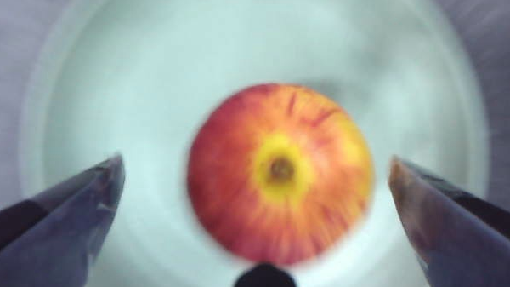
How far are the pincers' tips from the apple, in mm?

19 millimetres away.

